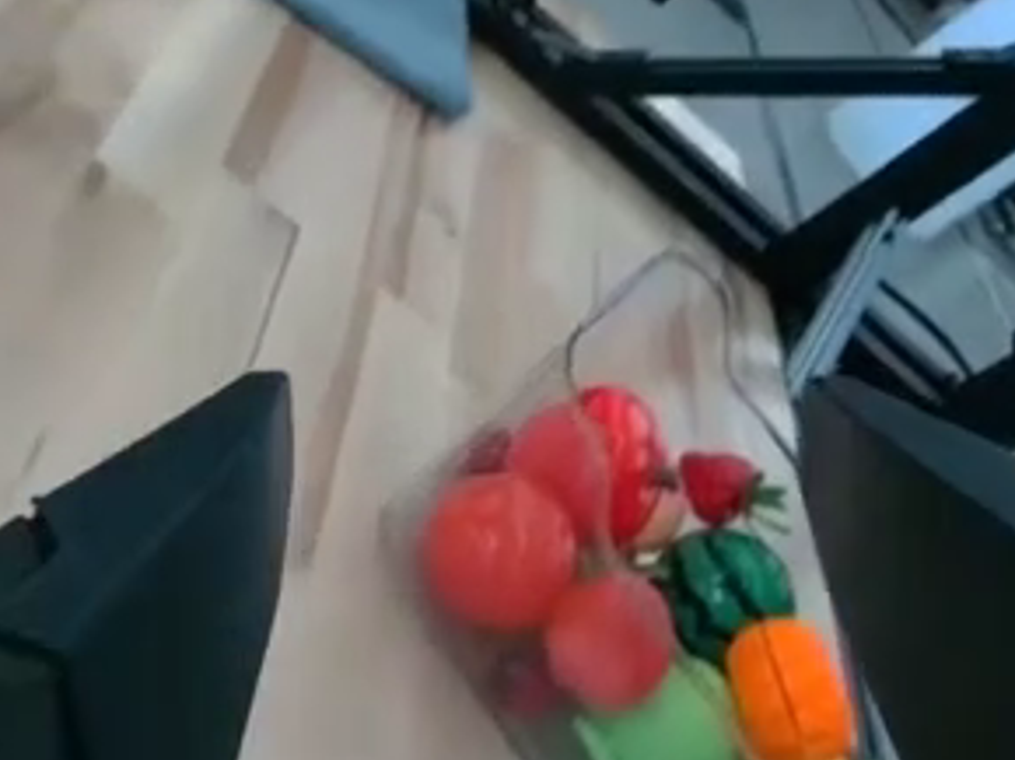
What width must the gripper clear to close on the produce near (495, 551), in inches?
around 2.1 in
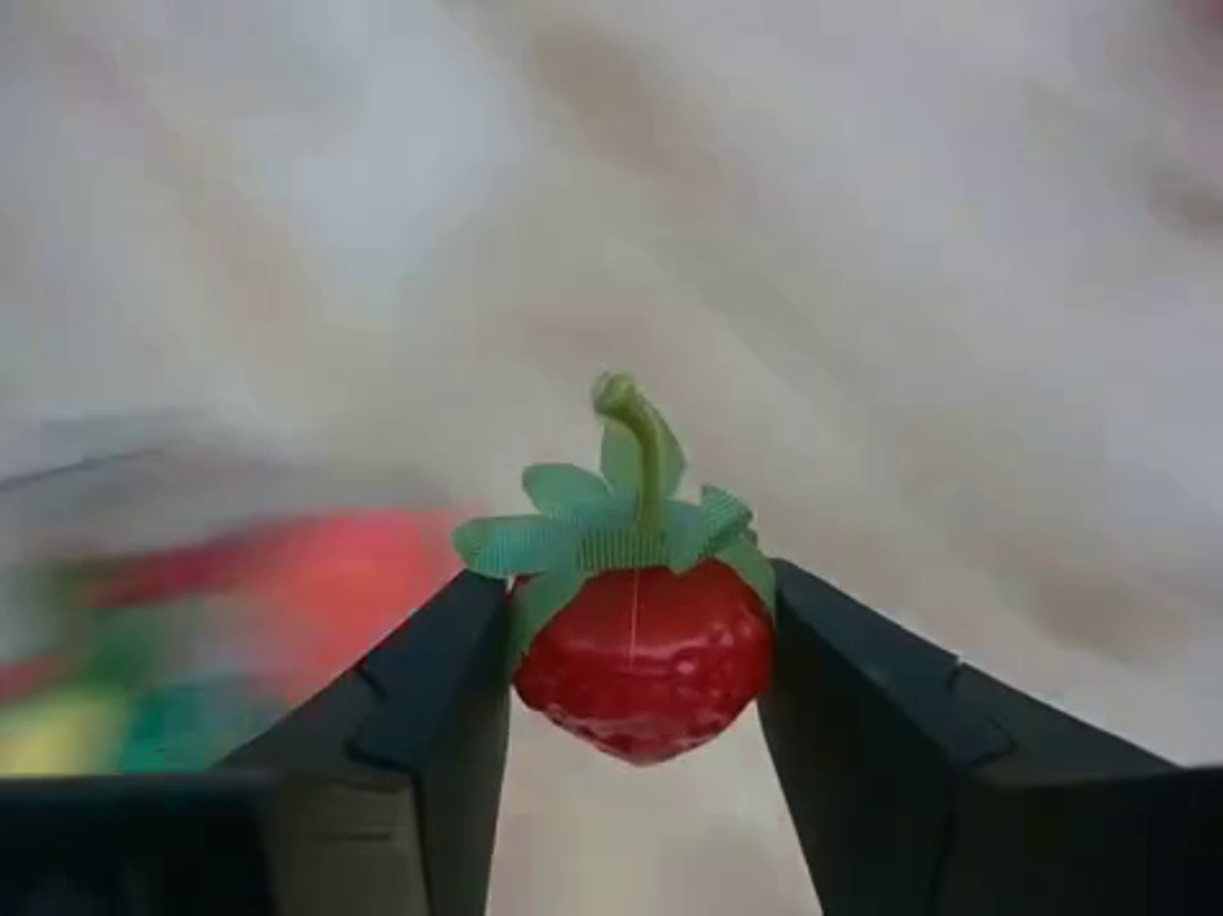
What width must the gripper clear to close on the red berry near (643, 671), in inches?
around 1.0 in
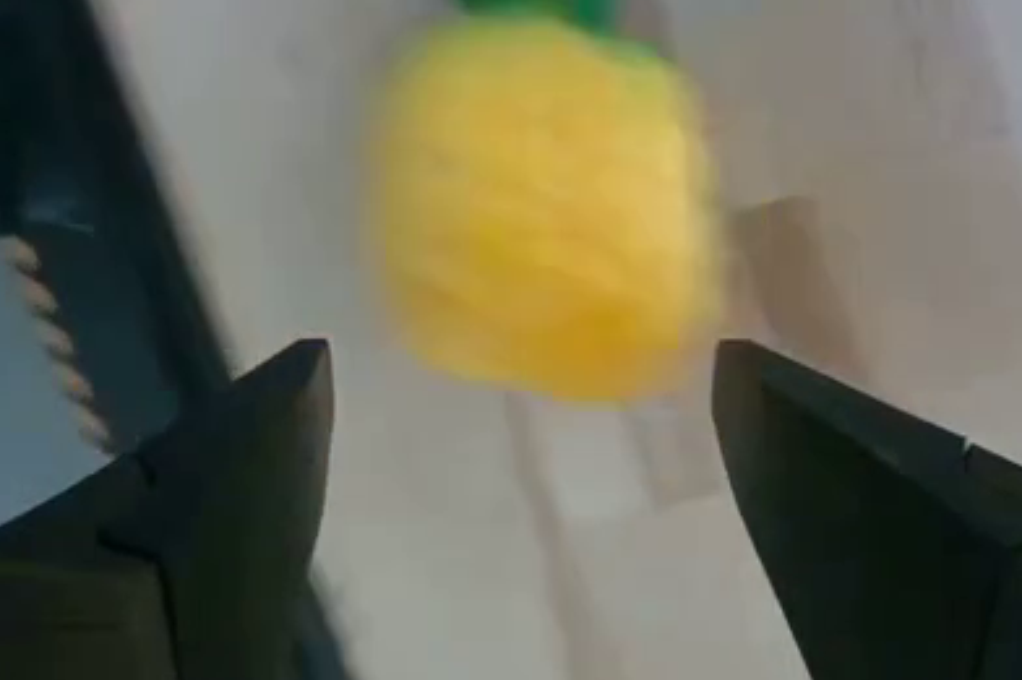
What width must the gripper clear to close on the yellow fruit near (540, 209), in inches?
around 1.9 in
